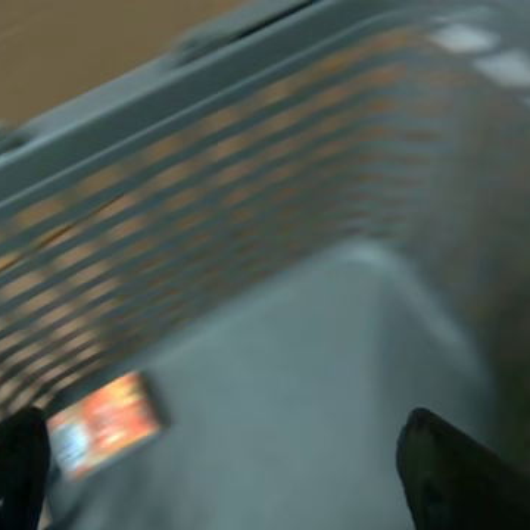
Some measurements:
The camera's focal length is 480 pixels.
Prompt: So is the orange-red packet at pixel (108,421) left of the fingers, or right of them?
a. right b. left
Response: b

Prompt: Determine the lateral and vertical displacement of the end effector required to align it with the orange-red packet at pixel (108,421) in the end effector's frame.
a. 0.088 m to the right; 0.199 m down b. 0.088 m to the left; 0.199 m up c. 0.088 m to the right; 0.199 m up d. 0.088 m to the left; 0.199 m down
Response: d

